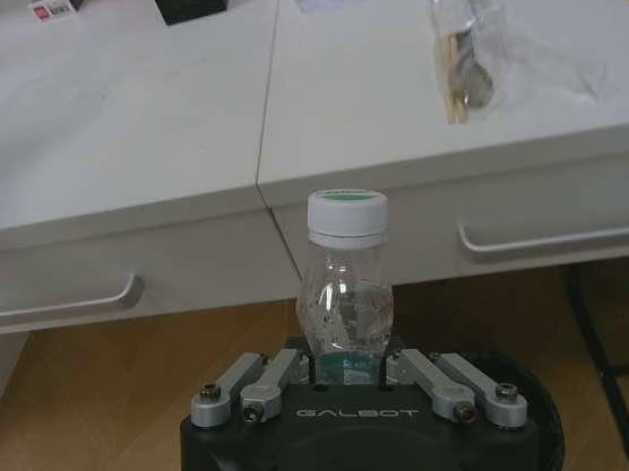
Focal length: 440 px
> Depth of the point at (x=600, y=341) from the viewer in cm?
Approx. 91.4 cm.
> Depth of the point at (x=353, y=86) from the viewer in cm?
Approx. 35.3 cm.
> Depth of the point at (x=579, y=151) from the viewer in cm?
Approx. 27.7 cm.
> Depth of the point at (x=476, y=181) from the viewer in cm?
Approx. 29.9 cm.
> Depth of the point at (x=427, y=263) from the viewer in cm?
Approx. 35.7 cm.
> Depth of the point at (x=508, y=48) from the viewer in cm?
Approx. 33.9 cm.
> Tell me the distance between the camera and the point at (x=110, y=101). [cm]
Approx. 42.9 cm.
